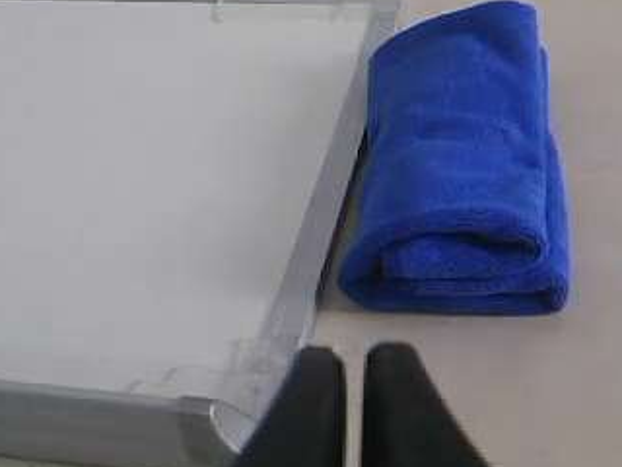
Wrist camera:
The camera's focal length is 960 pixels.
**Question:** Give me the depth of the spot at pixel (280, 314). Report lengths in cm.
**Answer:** 36 centimeters.

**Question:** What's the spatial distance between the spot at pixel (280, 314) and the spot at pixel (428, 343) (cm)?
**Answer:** 6 centimeters.

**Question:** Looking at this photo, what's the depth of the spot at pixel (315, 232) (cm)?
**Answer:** 39 centimeters.

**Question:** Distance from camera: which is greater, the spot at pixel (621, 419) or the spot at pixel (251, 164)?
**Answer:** The spot at pixel (251, 164).

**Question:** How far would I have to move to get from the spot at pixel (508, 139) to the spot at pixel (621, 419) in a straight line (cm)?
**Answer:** 12 centimeters.

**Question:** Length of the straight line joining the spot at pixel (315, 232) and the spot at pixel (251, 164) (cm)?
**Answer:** 6 centimeters.

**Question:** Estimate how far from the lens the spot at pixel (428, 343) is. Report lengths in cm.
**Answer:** 34 centimeters.

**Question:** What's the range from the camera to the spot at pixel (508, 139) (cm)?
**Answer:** 37 centimeters.

